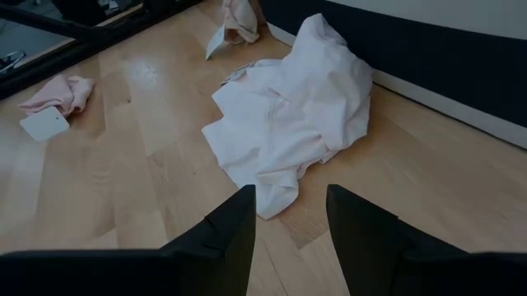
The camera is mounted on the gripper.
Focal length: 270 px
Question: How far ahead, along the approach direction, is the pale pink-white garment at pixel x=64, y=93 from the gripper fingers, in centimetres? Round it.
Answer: 31 cm

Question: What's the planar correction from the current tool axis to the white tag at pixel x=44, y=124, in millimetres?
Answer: 316 mm left; 40 mm down

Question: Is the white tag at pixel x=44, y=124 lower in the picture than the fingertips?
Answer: no

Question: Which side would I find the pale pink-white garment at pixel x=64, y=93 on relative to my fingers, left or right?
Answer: left

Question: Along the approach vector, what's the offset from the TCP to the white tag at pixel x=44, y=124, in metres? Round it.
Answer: 0.26 m

